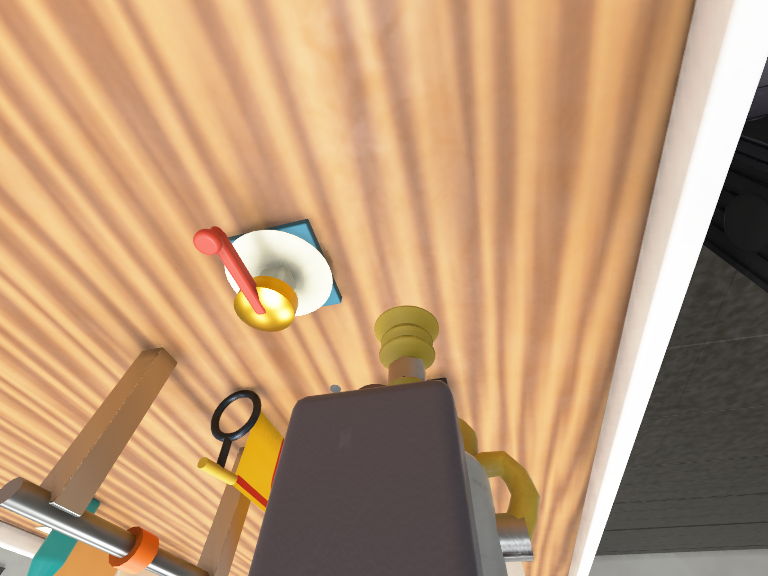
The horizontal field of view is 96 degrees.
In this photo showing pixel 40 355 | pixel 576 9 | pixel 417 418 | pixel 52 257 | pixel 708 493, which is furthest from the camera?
pixel 708 493

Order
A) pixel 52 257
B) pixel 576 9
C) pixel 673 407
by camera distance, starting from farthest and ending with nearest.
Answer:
1. pixel 673 407
2. pixel 52 257
3. pixel 576 9

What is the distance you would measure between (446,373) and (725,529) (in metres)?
4.150

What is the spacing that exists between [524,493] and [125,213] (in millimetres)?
432

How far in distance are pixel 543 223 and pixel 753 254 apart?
0.633 meters

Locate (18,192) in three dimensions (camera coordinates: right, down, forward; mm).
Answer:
(-370, -97, 351)

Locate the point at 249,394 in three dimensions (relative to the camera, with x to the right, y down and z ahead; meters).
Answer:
(-0.206, 0.163, 0.533)

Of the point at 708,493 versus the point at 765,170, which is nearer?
the point at 765,170

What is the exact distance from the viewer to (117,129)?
0.311 meters

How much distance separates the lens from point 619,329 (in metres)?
0.444

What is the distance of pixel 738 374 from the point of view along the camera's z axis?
170.0cm

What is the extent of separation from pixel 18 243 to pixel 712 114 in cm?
66.6

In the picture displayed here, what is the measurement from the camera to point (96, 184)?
1.127 feet

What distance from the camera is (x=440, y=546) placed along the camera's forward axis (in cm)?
4.4

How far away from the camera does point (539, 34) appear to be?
26.0 centimetres

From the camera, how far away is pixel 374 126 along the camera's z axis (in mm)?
303

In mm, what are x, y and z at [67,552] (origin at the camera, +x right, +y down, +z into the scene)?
(-694, 580, 761)

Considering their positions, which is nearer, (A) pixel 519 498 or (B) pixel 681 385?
(A) pixel 519 498

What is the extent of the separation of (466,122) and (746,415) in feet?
8.678

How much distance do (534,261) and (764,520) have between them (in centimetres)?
420.2

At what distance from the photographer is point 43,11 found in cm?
26.0

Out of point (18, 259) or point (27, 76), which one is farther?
point (18, 259)

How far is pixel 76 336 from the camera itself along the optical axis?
1.582 ft
